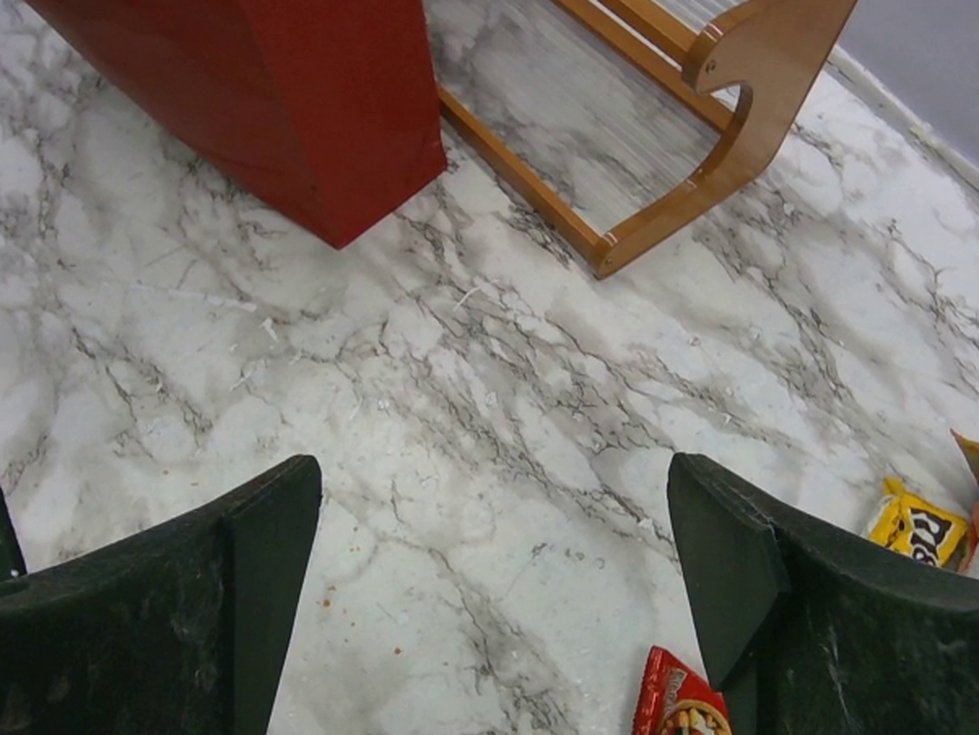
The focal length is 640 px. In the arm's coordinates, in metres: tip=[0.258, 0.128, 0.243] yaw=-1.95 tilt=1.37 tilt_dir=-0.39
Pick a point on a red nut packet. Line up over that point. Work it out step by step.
Red nut packet: pixel (680, 724)
Going straight down, the gripper lands at: (484, 614)
Offset right in the picture: about 0.093 m
Offset up in the picture: about -0.055 m
Picture right, in the arm's axes = (cos(yaw), sin(yaw)) = (cos(-1.95), sin(-1.95)) = (-0.370, -0.929)
Picture up, in the arm's axes = (-sin(yaw), cos(yaw)) = (0.929, -0.370)
Move = offset right * picture right + offset up * picture up = 0.093 * (-0.370, -0.929) + (-0.055) * (0.929, -0.370) = (-0.086, -0.066) m
Target = tip + move = (0.258, 0.128) + (-0.086, -0.066) = (0.172, 0.062) m
Distance to move = sqrt((-0.086)^2 + (-0.066)^2) = 0.108 m
Already lined up (within 0.02 m)? 0.108 >= 0.02, so no
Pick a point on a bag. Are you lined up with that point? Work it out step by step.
Bag: pixel (304, 95)
Going straight down, the gripper lands at: (484, 614)
Offset right in the picture: about -0.106 m
Offset up in the picture: about 0.257 m
Picture right, in the arm's axes = (cos(yaw), sin(yaw)) = (cos(-1.95), sin(-1.95)) = (-0.370, -0.929)
Picture up, in the arm's axes = (-sin(yaw), cos(yaw)) = (0.929, -0.370)
Move = offset right * picture right + offset up * picture up = -0.106 * (-0.370, -0.929) + 0.257 * (0.929, -0.370) = (0.278, 0.003) m
Target = tip + move = (0.258, 0.128) + (0.278, 0.003) = (0.536, 0.131) m
Distance to move = sqrt(0.278^2 + 0.003^2) = 0.278 m
Lined up (within 0.02 m)? 0.278 >= 0.02, so no
